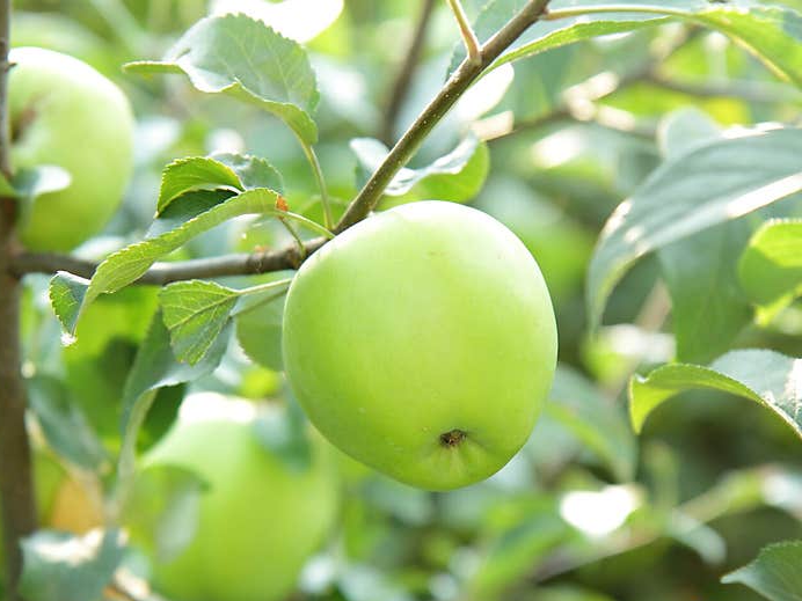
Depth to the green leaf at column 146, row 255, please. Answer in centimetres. around 40.5cm
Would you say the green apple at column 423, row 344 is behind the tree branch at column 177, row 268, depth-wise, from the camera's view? nope
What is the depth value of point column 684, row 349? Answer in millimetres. around 512mm
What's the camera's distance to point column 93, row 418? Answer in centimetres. around 55.9cm
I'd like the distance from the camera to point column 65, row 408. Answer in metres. around 0.570m
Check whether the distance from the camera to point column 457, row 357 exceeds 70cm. nope
